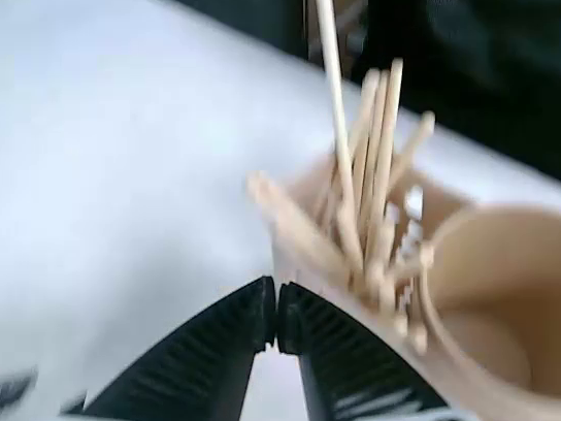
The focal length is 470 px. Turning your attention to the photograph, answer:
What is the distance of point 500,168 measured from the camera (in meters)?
0.43

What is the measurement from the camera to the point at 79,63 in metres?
0.49

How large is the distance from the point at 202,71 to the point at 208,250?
0.690 feet

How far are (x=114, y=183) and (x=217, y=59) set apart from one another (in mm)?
178

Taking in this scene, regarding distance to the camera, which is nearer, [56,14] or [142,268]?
[142,268]

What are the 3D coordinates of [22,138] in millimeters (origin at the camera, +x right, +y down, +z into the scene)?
(-238, -66, 439)

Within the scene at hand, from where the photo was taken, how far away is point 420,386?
0.09 m

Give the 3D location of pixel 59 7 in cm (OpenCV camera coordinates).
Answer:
(-25.3, -23.2, 54.5)

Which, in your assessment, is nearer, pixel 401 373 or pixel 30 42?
pixel 401 373

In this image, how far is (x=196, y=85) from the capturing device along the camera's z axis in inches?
18.82

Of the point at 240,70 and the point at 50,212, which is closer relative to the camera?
the point at 50,212

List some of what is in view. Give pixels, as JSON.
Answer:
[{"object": "brown paper cup", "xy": [500, 302]}, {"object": "chopsticks", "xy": [377, 179]}]

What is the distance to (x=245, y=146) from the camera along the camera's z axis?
0.44 metres

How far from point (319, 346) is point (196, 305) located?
25.8cm

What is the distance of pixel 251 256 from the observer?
371 millimetres

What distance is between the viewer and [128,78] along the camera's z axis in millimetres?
483

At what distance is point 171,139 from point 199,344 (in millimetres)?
358

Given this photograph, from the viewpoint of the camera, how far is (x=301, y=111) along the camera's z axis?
0.46 metres
